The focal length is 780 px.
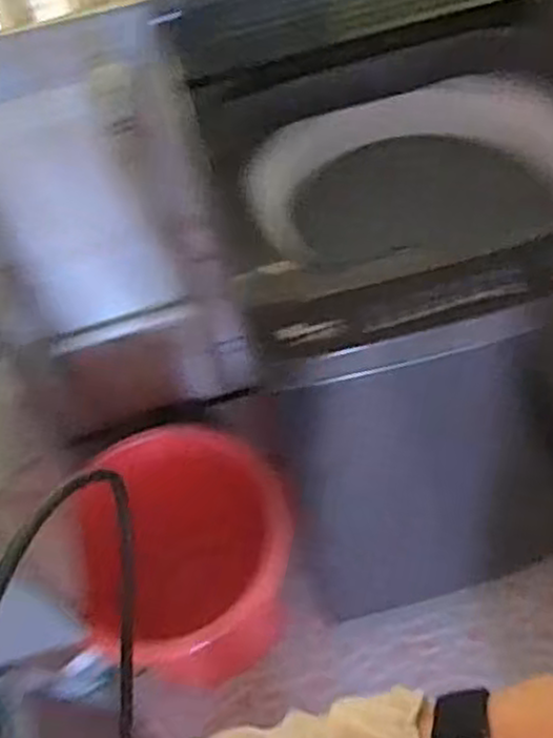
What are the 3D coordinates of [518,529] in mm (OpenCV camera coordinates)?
(461, 306, 1457)

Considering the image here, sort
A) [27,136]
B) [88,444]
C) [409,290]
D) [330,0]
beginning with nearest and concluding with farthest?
[409,290] → [330,0] → [27,136] → [88,444]

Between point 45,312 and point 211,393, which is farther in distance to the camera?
point 211,393

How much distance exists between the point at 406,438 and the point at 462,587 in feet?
1.03

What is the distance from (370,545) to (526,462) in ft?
1.09

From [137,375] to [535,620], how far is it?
96.4cm

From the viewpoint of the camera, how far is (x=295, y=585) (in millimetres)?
1471

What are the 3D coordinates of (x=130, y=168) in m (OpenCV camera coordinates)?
(-0.279, -0.386, 1.529)

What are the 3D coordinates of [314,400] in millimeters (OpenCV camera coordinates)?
(71, 57, 1416)

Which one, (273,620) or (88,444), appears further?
(88,444)

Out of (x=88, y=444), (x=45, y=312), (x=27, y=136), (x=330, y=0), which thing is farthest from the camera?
(x=88, y=444)

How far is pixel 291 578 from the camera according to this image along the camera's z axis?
1.47m

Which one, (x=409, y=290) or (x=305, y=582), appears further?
(x=305, y=582)

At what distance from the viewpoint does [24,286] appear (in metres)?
1.52

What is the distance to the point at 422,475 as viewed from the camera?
146.1 cm

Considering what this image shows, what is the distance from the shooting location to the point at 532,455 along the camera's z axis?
56.02 inches

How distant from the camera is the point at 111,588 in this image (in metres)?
1.39

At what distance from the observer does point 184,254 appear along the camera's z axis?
1.67 metres

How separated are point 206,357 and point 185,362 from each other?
2.08 inches

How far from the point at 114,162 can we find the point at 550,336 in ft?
2.87

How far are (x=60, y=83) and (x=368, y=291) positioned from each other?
86.6cm

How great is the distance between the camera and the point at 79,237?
154.8 centimetres

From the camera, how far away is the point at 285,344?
0.78m
